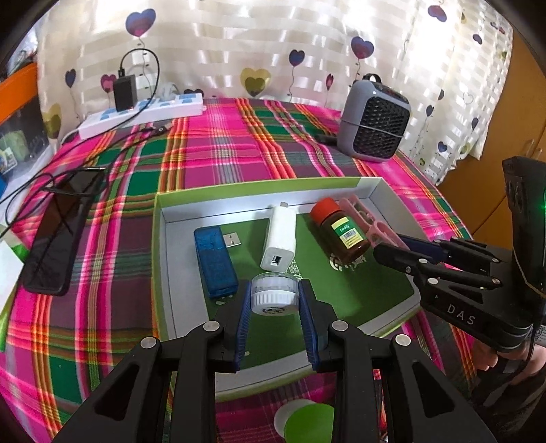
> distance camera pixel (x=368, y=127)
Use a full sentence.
Pixel (x=368, y=127) lies at roughly 26 centimeters from the camera.
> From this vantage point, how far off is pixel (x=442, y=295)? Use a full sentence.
From the lens, pixel (x=442, y=295) is about 8 centimeters away.
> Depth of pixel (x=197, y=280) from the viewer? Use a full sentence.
The camera's distance to pixel (x=197, y=280) comes out to 14 centimeters.
